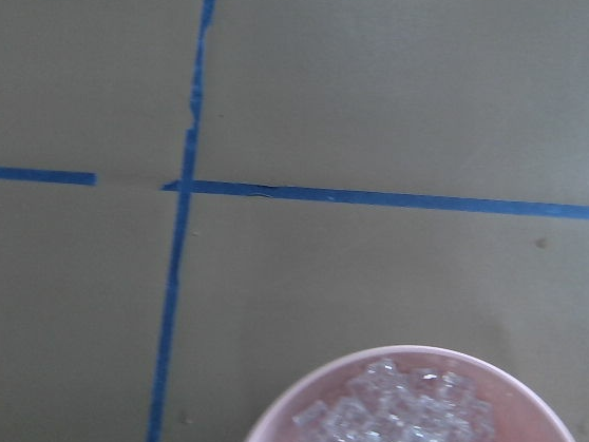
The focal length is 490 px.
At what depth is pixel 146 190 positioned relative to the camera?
38.8 cm

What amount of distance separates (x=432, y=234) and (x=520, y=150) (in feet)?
0.312

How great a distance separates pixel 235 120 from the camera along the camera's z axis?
38.8cm

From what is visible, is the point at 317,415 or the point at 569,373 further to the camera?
the point at 569,373

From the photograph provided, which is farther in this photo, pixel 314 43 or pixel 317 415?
pixel 314 43

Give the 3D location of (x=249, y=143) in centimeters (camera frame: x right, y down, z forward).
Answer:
(-3.5, -6.1, 38.5)

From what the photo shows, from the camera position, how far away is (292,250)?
1.235ft

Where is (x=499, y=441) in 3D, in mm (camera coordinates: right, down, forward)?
(135, 145, 320)

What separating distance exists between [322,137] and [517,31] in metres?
0.177

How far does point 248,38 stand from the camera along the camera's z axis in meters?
0.393

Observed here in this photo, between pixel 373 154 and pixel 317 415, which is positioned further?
pixel 373 154

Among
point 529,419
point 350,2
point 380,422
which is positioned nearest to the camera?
point 529,419

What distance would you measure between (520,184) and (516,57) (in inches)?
3.98

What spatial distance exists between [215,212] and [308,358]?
0.132 m

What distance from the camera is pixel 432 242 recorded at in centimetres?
37.0

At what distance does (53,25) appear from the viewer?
40.6 cm

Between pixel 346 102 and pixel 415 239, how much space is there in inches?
4.73

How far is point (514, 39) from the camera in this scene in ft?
1.240

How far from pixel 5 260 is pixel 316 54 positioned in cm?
29.4

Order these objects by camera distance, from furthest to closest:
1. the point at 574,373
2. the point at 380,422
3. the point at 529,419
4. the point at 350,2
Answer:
the point at 350,2 > the point at 574,373 > the point at 380,422 > the point at 529,419

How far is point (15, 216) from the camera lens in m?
0.394

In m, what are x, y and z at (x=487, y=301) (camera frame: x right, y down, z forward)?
(0.144, 0.060, 0.363)

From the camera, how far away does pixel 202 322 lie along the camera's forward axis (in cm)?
37.6
